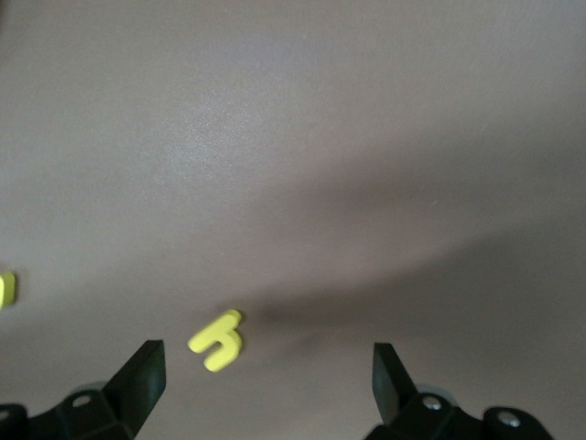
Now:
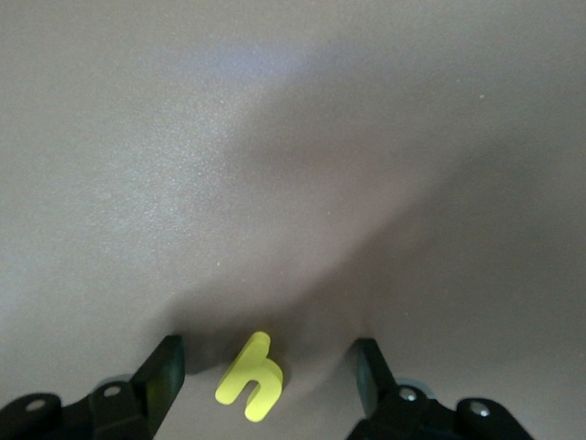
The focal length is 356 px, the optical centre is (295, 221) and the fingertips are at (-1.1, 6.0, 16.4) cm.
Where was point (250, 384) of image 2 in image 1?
[216, 343]
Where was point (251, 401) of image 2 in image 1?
[213, 356]
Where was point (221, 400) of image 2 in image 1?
[192, 348]
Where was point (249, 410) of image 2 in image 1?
[210, 362]
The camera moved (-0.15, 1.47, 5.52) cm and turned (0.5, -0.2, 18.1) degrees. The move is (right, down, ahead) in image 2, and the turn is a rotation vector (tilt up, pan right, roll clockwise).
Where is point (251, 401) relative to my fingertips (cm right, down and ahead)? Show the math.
Match in image 1: (213, 356)
Lens distortion: small
Without the rotation = (213, 356) rotated by (-0.5, 0.2, -18.1) degrees = (261, 378)
Parallax in y = 378 - 401 = -23 px
Pixels from centre = 378 - 221 = 157 px
Depth = (focal length * move down - pixels from centre * move ahead) / parallax = (356 * 1.47 - 157 * 5.52) / (-23) = (523.32 - 866.64) / (-23) = -343.32 / (-23) = 14.9 cm
Right of the camera = (x - centre x) * depth / focal length = (251 - 295) * 14.9 / 356 = -1.8 cm
Down from the camera = (y - centre y) * depth / focal length = (401 - 221) * 14.9 / 356 = 7.5 cm
Offset = (right, down, depth) - fingertips = (-1.8, 7.5, 14.9) - (-1.1, 6.0, 16.4) = (-0.7, 1.5, -1.5) cm
Between the fingers? maybe
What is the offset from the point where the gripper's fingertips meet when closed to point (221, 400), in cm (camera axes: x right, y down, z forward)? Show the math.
Match in image 1: (192, 348)
Lens distortion: small
Without the rotation = (192, 348) rotated by (-0.5, 0.2, -18.1) degrees = (238, 377)
Parallax in y = 377 - 400 = -23 px
Pixels from centre = 377 - 221 = 156 px
Depth = (focal length * move down - pixels from centre * move ahead) / parallax = (356 * 1.47 - 156 * 5.52) / (-23) = (523.32 - 861.12) / (-23) = -337.8 / (-23) = 14.7 cm
Right of the camera = (x - centre x) * depth / focal length = (221 - 295) * 14.7 / 356 = -3.1 cm
Down from the camera = (y - centre y) * depth / focal length = (400 - 221) * 14.7 / 356 = 7.4 cm
Offset = (right, down, depth) - fingertips = (-3.1, 7.4, 14.7) - (-1.1, 6.0, 16.4) = (-2.0, 1.4, -1.7) cm
Between the fingers? maybe
